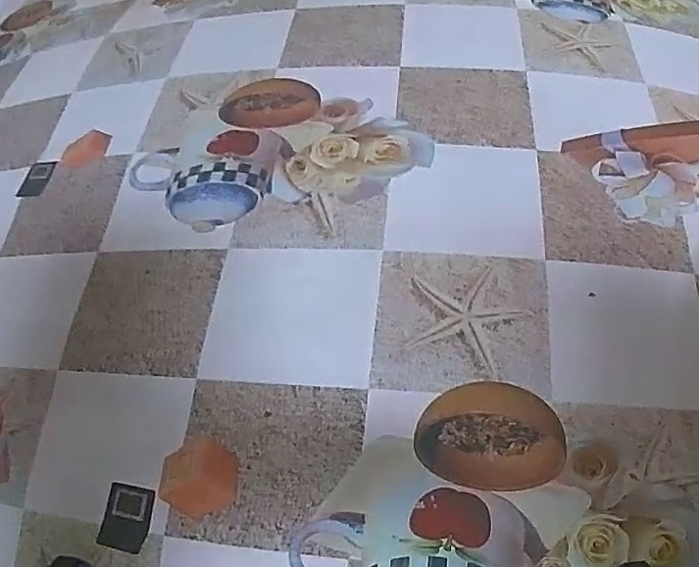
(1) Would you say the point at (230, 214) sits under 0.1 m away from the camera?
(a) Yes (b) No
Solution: (b)
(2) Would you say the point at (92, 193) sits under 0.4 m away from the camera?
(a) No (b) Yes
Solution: (b)
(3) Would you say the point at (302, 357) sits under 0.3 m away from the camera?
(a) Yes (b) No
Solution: (a)
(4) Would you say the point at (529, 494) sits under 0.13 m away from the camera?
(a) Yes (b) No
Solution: (b)
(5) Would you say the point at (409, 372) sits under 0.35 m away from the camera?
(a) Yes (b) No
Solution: (a)
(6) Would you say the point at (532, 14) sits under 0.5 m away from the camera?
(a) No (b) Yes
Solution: (b)
